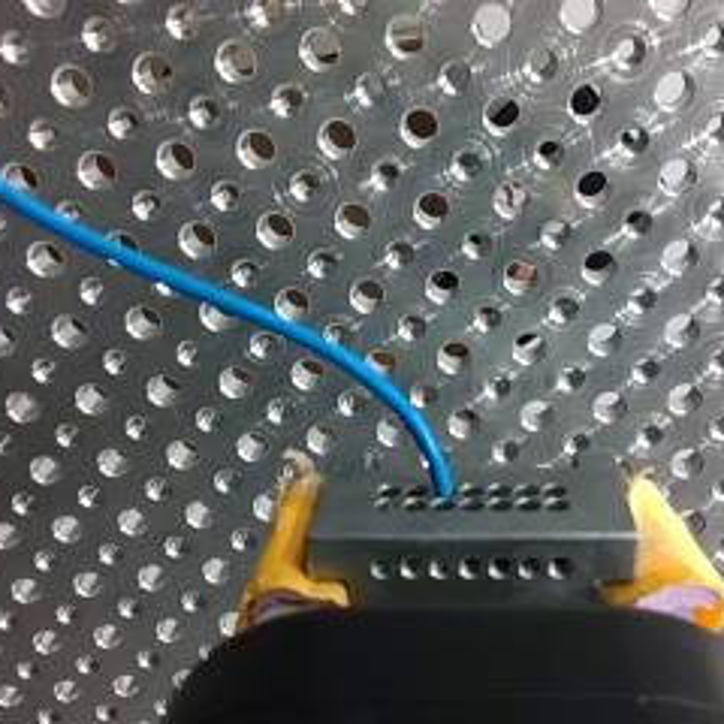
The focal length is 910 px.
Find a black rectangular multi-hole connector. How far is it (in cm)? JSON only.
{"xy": [520, 541], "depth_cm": 11.7}
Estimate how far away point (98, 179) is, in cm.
22.7
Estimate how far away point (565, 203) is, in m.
0.225
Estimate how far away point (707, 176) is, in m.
0.221
